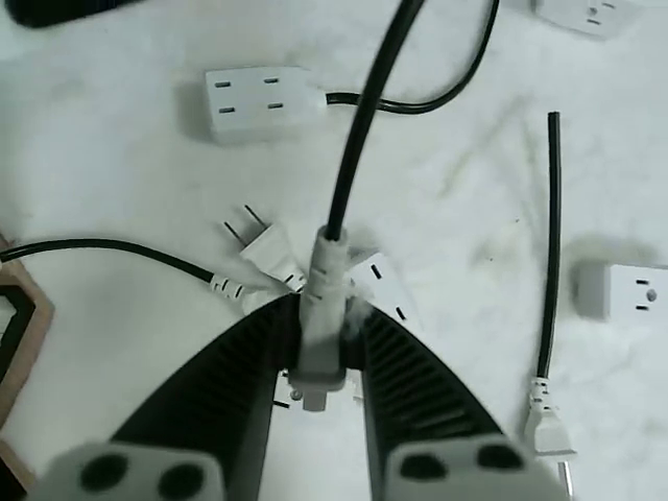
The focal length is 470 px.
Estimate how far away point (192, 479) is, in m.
0.071
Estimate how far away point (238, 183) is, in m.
0.224
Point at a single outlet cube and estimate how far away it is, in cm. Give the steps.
Pixel: (624, 290)
Opposite edges: (617, 321), (623, 264)
Span in the image = sqrt((623 - 617)^2 + (321 - 264)^2) = 57 px
Physical span: about 2.6 cm
Distance = focal length * physical span / span in the image = 470 * 2.6 / 57 = 21.4 cm
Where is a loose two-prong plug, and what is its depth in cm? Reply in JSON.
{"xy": [259, 248], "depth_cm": 21.1}
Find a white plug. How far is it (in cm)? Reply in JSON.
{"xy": [326, 272], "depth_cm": 11.9}
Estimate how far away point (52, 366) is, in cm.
20.7
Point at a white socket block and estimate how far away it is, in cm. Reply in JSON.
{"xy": [384, 284], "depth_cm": 20.7}
